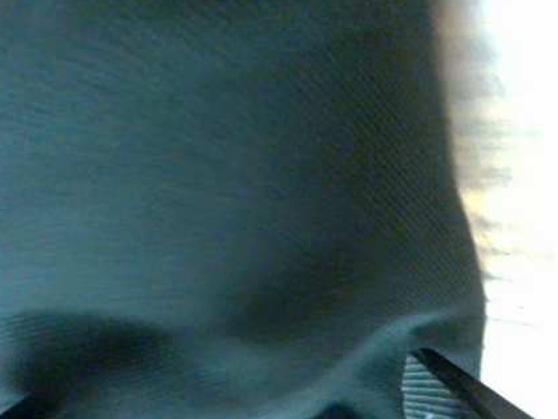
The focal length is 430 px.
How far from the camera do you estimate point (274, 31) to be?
7.9 cm

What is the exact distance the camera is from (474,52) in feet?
0.28

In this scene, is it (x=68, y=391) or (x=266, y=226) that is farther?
(x=266, y=226)

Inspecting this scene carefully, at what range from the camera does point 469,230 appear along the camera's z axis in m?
0.10

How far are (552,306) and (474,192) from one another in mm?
35

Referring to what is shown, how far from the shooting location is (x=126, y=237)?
0.09 meters

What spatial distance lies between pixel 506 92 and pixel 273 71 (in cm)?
4.6

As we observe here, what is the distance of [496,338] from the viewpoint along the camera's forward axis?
11.1 cm

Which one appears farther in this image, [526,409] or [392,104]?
[526,409]

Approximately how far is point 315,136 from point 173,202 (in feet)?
0.11

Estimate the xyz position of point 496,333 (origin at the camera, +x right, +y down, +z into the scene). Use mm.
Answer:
(55, 31, 110)

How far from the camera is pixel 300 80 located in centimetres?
8.5

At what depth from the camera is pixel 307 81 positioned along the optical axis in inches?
3.34

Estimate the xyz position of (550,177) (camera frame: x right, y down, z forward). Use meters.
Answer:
(0.057, -0.007, 0.091)

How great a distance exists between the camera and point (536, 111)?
8.6 centimetres

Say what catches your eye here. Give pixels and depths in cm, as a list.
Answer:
- dark cloth (176, 174): 9.0 cm

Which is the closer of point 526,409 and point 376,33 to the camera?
point 376,33
